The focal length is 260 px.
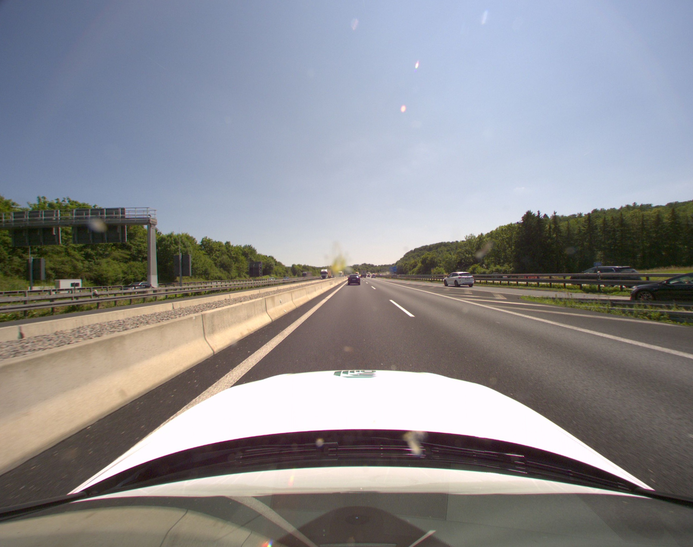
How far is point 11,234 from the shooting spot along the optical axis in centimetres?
2642

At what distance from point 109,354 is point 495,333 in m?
7.16

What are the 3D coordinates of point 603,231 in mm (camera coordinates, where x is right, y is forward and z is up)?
(63385, 65283, 10130)

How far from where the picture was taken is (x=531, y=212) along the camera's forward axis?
79572mm

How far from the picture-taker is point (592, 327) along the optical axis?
688 cm

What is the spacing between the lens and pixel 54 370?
2.58 meters

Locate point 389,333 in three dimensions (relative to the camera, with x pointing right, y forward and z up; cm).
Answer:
(96, 655, -153)

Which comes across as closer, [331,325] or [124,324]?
[124,324]

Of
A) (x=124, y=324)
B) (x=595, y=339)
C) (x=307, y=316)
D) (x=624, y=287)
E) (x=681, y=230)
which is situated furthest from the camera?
(x=681, y=230)

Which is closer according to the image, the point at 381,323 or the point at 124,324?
the point at 124,324

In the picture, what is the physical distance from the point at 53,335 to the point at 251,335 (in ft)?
11.1

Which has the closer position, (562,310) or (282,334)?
(282,334)

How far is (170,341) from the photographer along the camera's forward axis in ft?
13.5

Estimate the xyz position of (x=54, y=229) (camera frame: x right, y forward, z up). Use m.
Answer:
(-29.98, 26.24, 4.23)

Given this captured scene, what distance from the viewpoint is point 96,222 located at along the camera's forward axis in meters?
25.0

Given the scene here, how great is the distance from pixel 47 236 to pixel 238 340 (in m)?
35.4

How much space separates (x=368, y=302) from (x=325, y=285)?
471 inches

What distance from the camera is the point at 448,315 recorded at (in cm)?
917

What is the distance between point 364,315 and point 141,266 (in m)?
54.5

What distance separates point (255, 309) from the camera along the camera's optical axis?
769 cm

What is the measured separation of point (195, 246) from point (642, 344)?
78952mm

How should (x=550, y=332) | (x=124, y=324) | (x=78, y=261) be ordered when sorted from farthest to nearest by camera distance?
(x=78, y=261) > (x=550, y=332) > (x=124, y=324)

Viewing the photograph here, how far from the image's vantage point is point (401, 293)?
762 inches
